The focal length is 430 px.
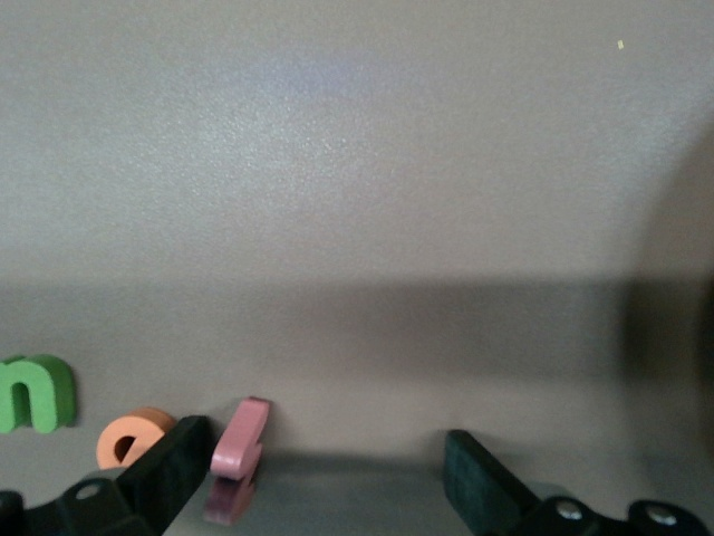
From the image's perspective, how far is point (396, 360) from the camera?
0.134m

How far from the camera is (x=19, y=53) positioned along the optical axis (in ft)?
0.448

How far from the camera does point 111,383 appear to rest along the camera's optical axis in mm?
143

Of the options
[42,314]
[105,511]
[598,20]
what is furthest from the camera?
[42,314]

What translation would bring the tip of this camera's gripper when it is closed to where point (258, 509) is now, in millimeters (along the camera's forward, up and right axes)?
(-22, -20, -23)

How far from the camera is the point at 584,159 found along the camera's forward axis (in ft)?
0.409

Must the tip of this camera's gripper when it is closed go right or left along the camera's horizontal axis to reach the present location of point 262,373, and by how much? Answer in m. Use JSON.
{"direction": "left", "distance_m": 0.020}

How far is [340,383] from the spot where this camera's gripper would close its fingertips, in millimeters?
37

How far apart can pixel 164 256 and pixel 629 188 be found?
0.143 metres

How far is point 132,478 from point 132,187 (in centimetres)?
8.6

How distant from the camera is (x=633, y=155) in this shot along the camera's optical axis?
123mm

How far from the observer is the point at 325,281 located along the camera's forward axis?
0.440ft

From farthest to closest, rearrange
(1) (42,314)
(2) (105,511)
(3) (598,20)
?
(1) (42,314), (3) (598,20), (2) (105,511)

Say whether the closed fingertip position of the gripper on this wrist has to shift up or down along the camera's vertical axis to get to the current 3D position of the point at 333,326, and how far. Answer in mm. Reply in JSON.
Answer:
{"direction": "up", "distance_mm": 42}

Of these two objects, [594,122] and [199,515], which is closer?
[594,122]

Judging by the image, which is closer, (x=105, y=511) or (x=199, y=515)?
(x=105, y=511)

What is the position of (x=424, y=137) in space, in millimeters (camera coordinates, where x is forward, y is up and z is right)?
(128, 39, 19)

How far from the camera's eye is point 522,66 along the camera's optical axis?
124 mm

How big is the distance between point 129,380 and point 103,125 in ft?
0.272

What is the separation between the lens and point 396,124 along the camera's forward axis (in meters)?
0.129

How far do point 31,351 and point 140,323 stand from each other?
4.0 cm

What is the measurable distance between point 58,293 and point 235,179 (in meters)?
0.072

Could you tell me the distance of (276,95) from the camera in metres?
0.131

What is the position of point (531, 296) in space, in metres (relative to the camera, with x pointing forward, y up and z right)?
(0.129, -0.008, 0.051)

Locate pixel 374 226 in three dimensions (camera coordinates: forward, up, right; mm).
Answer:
(132, 13, 4)

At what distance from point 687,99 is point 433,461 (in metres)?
0.130
